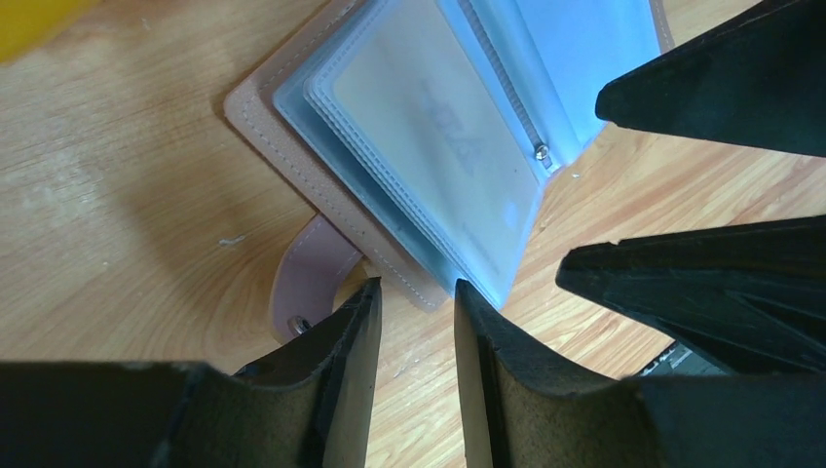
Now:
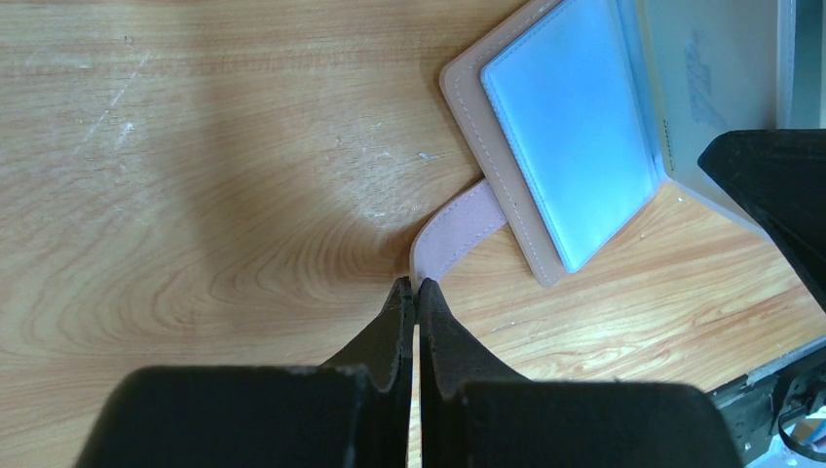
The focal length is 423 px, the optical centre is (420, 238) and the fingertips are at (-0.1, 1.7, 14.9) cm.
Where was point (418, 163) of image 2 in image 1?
[218, 254]
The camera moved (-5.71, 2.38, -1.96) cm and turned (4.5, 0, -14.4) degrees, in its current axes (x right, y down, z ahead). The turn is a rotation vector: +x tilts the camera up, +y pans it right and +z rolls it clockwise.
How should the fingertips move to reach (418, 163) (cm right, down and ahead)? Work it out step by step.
In image 1: (218, 254)
Lens distortion: small
With the camera's turn undone = (218, 254) rotated by (-4.5, 0, 14.4) degrees = (216, 236)
Shift in x = 216 − 418 = -202 px
Pixels from centre = 216 − 420 = -204 px
Depth = (focal length × move right − pixels from centre × move ahead) / shift = (423 × (-5.71) − (-204) × (-1.96)) / (-202) = (-2415.33 − 399.84) / (-202) = -2815.17 / (-202) = 13.9 cm
Right of the camera = (x − centre x) × depth / focal length = (418 − 420) × 13.9 / 423 = -0.1 cm
Down from the camera = (y − centre y) × depth / focal length = (163 − 238) × 13.9 / 423 = -2.5 cm
From the fingertips = (right, down, depth) − fingertips = (-0.1, -2.5, 13.9) − (-0.1, 1.7, 14.9) = (0.0, -4.2, -1.0) cm
Between the fingers? no
